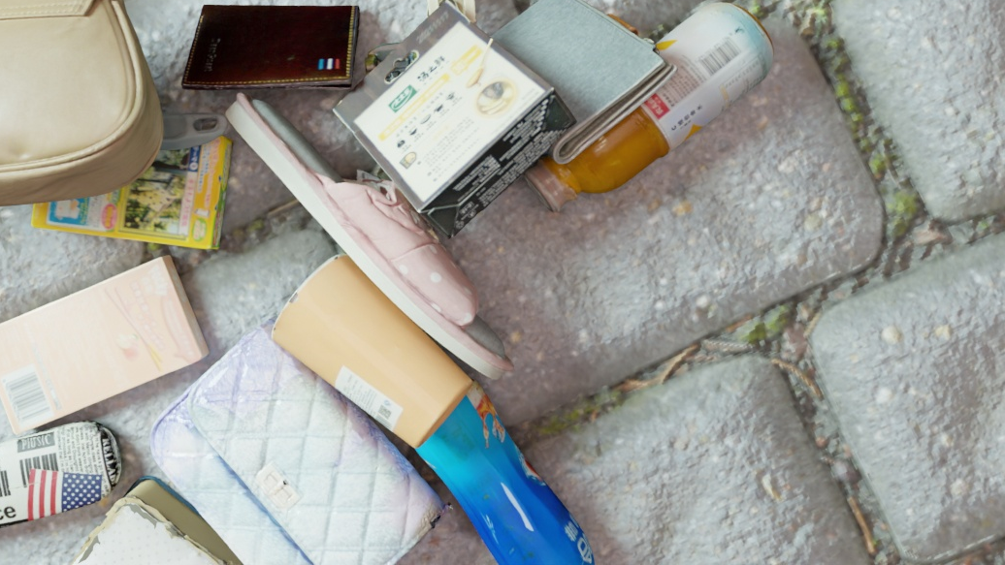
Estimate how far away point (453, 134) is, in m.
0.570
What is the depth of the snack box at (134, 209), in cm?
67.5
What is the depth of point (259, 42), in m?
0.642
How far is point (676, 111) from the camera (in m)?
0.602
